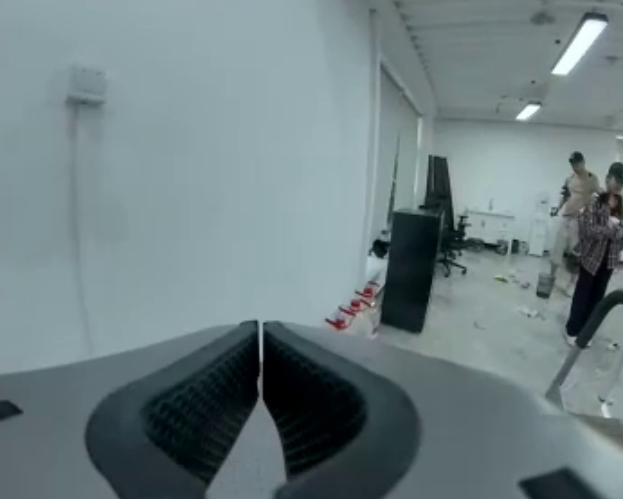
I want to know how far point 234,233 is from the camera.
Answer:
Point 234,233 lies at roughly 0.928 m from the camera.
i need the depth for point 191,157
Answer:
Point 191,157 is at a depth of 0.692 m.
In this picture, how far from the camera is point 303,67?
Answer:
From the viewpoint of this photo, point 303,67 is 1.056 m away.
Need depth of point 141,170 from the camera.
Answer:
Relative to the camera, point 141,170 sits at a depth of 0.572 m.
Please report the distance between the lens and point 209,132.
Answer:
Point 209,132 appears at a camera distance of 0.722 m.
